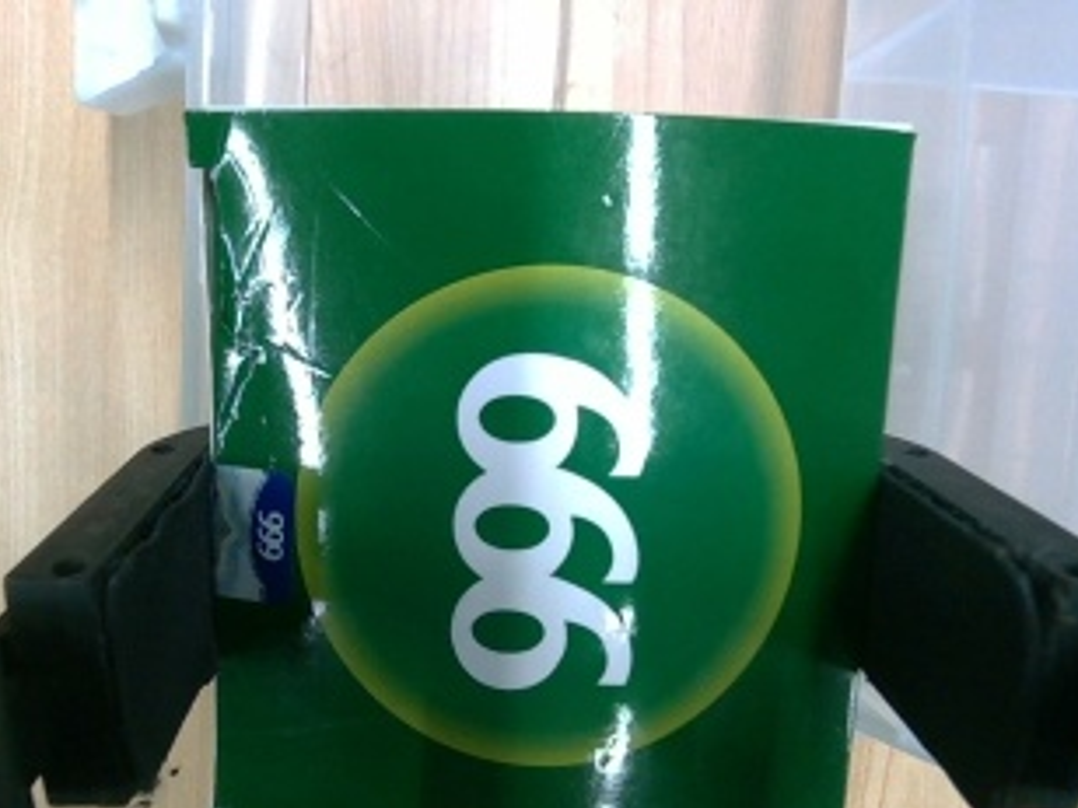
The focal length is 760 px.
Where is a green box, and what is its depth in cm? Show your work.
Pixel: (558, 473)
Opposite edges: (222, 475), (873, 475)
Size in pixels = 873 - 222 = 651 px
True size ~ 7.1 cm
Distance from the camera = focal length * true size / size in pixels = 760 * 7.1 / 651 = 8.3 cm
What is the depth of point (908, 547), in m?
0.079
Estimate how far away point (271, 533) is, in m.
0.083
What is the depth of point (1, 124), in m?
0.225
